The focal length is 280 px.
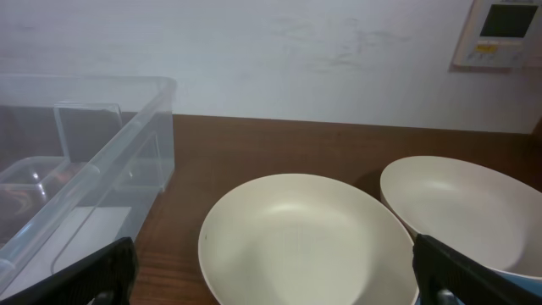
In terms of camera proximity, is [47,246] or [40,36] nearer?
[47,246]

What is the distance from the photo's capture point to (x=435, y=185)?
1.311 feet

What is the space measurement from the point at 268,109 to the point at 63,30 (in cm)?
45.8

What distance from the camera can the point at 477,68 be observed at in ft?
1.777

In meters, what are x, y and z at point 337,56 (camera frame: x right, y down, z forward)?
(0.139, -0.193, 0.553)

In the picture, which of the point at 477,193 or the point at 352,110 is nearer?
the point at 477,193

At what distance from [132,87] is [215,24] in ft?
0.795

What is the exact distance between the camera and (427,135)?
0.579m

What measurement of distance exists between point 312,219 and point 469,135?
467 mm

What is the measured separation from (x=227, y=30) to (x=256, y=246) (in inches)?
16.82

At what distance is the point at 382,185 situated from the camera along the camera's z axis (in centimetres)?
35.4

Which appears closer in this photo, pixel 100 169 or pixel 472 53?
pixel 100 169

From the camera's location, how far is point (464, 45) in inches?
20.35

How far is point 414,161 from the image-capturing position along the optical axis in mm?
394

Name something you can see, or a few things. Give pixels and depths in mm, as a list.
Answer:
- cream bowl [305, 241]: 317 mm

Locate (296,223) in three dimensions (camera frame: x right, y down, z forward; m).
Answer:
(0.035, 0.088, 0.339)

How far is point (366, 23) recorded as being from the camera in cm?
52.0

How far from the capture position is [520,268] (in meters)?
0.295
